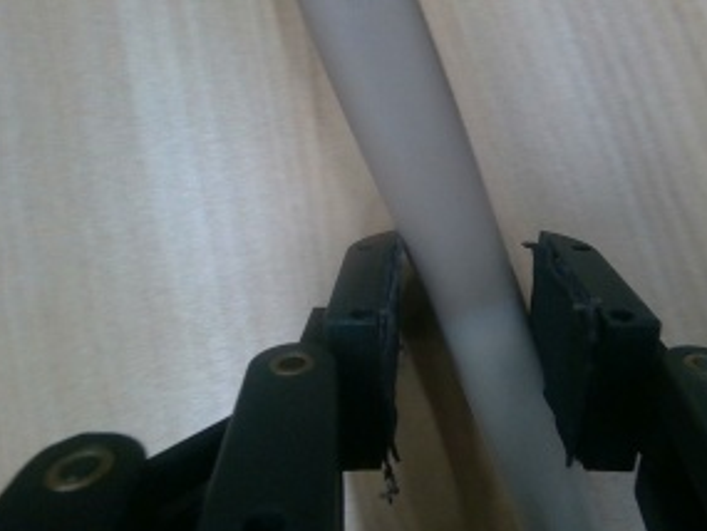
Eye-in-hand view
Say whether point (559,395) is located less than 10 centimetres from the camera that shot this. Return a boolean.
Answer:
True
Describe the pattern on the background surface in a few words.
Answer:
Faint, streaky wood grain
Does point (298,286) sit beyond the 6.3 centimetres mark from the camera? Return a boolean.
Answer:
True
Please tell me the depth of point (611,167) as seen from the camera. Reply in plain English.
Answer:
Around 11.3 centimetres.
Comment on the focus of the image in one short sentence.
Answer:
The image is somewhat soft and blurry.
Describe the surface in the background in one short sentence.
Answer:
It is a light, wood-look surface.
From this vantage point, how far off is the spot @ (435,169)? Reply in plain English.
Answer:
8.3 centimetres, roughly.
